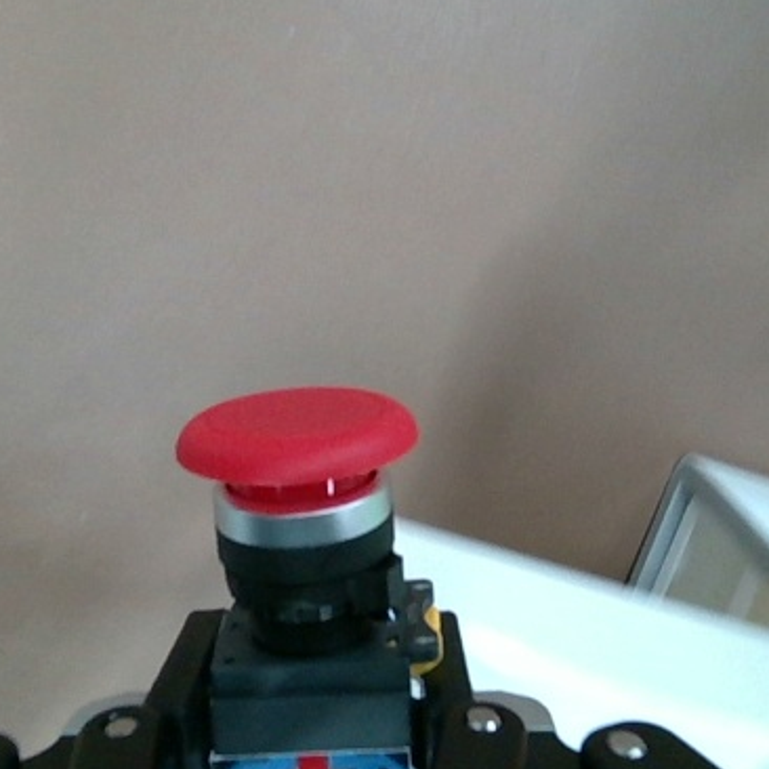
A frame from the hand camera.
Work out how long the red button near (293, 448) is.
About 1.5 inches.
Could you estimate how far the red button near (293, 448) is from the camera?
5.0 inches or so.
